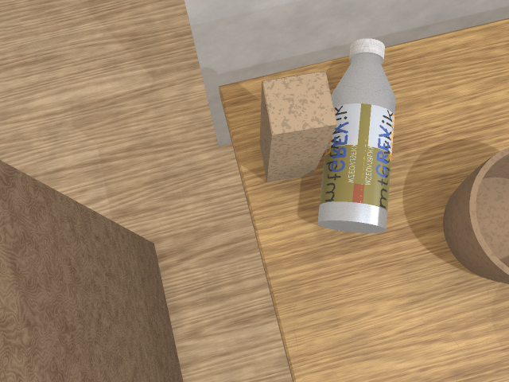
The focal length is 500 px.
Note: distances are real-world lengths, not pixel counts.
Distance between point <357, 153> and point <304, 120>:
0.093 m
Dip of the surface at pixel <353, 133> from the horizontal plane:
20 deg
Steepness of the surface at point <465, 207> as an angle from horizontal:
88 deg
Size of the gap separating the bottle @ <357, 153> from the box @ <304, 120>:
0.006 m
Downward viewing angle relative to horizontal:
78 deg
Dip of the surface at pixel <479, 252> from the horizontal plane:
89 deg
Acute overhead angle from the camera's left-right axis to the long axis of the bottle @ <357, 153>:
83 deg
